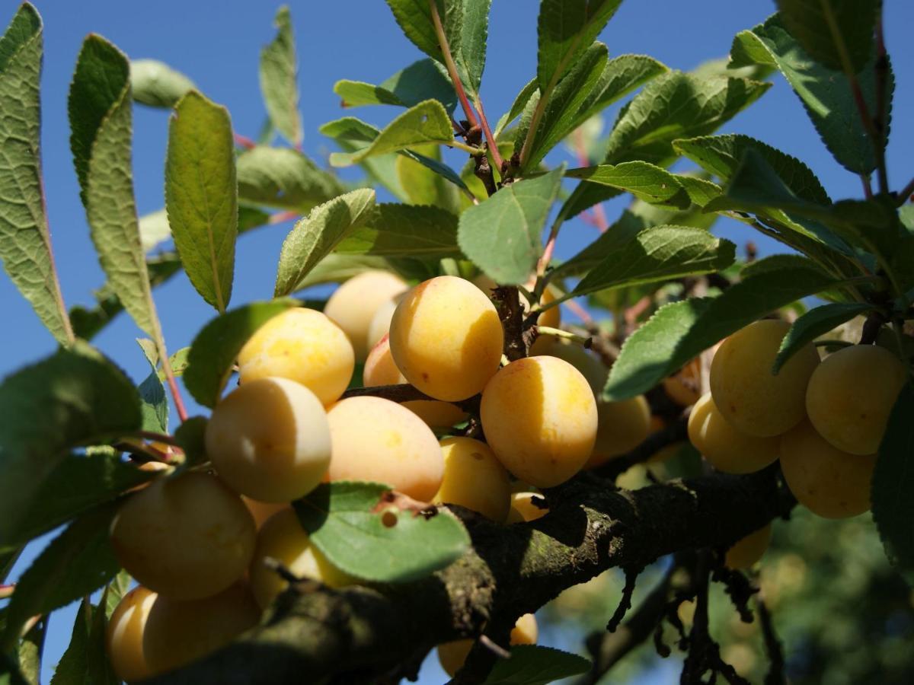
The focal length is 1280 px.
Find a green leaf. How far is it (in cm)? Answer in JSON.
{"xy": [109, 172], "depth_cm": 25.6}
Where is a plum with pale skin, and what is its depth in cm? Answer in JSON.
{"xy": [183, 535], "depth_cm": 24.3}
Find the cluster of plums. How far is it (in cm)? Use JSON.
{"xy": [798, 417], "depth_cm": 31.4}
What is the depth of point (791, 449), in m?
0.321
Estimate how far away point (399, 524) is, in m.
0.250
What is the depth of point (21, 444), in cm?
21.8
